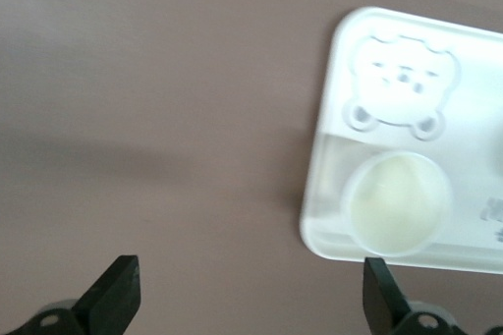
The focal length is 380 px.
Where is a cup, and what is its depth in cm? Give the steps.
Location: (398, 203)
Edge pixels: (366, 247), (430, 162)
Size in pixels = sqrt((430 - 366)^2 + (247 - 162)^2) = 106 px
Actual size: about 9.7 cm
Distance = focal length * actual size / size in pixels = 380 * 9.7 / 106 = 34.8 cm
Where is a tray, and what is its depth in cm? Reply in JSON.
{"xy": [336, 105], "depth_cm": 32.3}
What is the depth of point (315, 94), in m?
0.32
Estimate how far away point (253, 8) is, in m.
0.31
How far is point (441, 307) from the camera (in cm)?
37.4
